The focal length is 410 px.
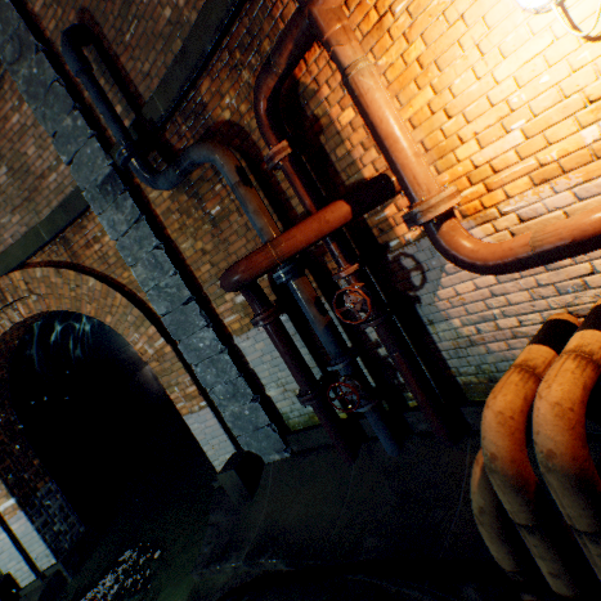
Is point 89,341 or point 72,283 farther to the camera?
point 89,341

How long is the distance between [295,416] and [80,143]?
4.38 m

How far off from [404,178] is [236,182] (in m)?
1.79

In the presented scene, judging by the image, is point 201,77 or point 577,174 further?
point 201,77

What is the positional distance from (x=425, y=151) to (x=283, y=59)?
1.22 meters

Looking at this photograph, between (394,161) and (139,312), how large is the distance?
4.09 m

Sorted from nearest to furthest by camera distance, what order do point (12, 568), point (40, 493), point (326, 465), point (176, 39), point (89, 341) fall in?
point (176, 39) → point (326, 465) → point (12, 568) → point (40, 493) → point (89, 341)

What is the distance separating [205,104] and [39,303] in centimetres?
406

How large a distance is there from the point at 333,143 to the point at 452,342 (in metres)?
2.00

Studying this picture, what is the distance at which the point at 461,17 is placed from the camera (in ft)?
8.24

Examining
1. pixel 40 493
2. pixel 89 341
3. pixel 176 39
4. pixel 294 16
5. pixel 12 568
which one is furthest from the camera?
pixel 89 341

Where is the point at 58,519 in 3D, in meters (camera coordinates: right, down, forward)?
(-4.26, 3.84, 6.82)

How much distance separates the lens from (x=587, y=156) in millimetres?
2391

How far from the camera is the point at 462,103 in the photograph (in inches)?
108

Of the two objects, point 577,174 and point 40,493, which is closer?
point 577,174

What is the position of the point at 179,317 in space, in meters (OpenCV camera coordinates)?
(-1.60, 0.22, 5.27)

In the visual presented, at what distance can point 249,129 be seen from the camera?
13.3 ft

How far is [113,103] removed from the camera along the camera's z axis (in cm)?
484

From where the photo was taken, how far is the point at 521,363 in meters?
2.58

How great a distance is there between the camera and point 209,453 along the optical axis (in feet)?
20.0

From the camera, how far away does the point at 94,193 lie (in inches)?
203

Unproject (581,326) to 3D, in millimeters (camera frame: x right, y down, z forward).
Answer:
(1620, 153, 2528)

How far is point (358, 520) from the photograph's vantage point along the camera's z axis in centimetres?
398
